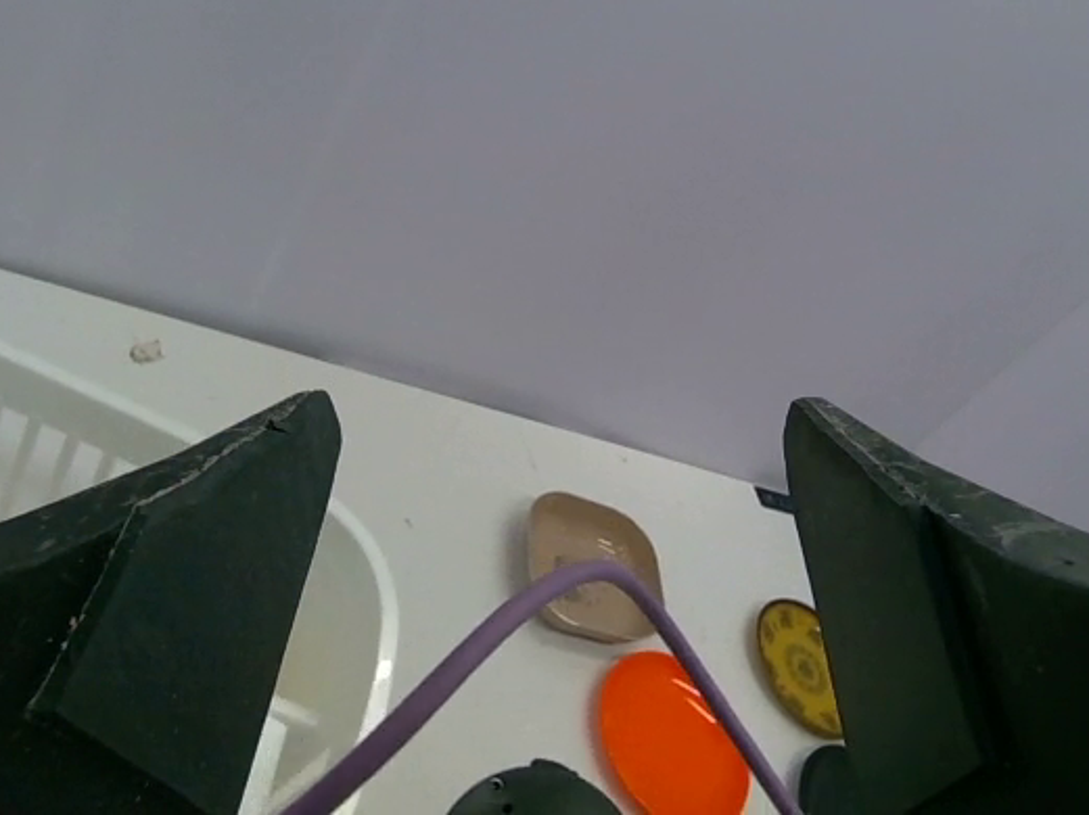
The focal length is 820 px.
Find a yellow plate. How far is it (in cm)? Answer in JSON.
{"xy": [791, 638], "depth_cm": 87.6}
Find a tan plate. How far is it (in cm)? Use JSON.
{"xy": [571, 531], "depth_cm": 80.6}
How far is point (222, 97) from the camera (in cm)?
61.2
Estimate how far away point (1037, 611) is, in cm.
6.5
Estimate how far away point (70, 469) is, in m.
0.477
